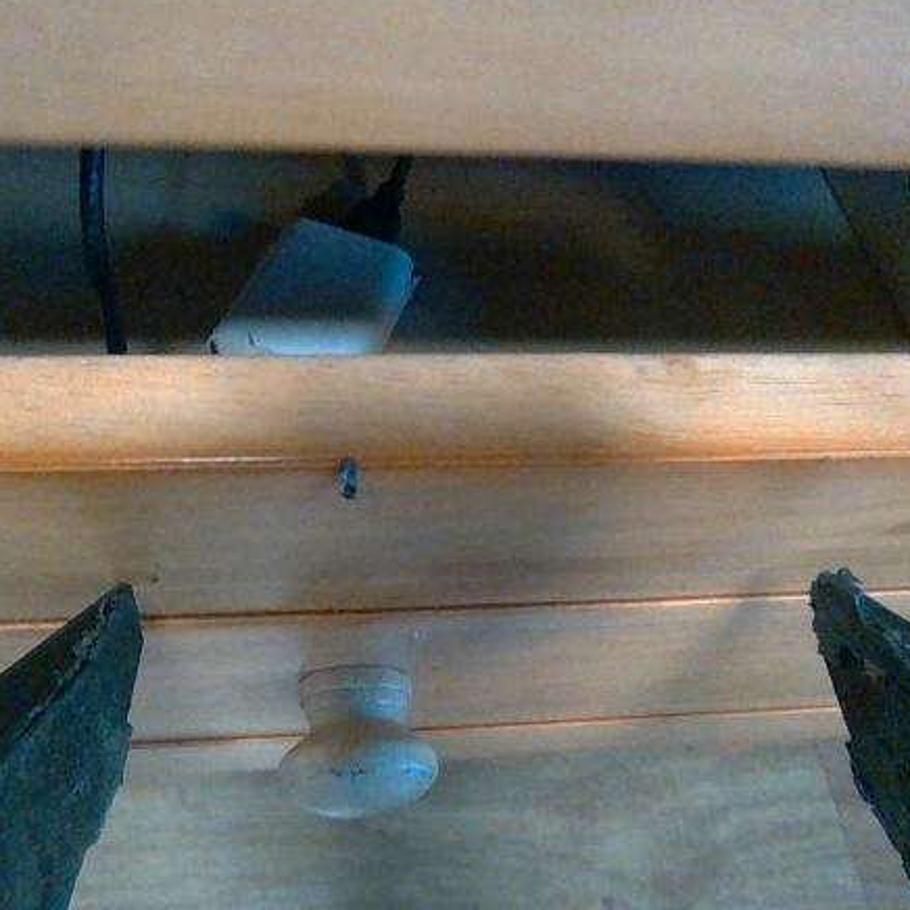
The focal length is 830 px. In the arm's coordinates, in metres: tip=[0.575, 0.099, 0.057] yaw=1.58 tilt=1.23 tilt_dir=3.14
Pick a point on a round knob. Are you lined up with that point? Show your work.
Round knob: pixel (360, 764)
Where the gripper would land, going straight down: (465, 605)
Offset right in the image ~ -0.013 m
Offset up in the image ~ -0.008 m
Image right, in the arm's axes = (cos(yaw), sin(yaw)) = (cos(1.58), sin(1.58)) = (-0.009, 1.000)
Image up, in the arm's axes = (-sin(yaw), cos(yaw)) = (-1.000, -0.009)
Move = offset right * image right + offset up * image up = -0.013 * (-0.009, 1.000) + (-0.008) * (-1.000, -0.009) = (0.008, -0.013) m
Target = tip + move = (0.575, 0.099) + (0.008, -0.013) = (0.583, 0.086) m
Distance to move = sqrt(0.008**2 + (-0.013)**2) = 0.015 m
Lined up (within 0.02 m)? 0.015 < 0.02, so yes
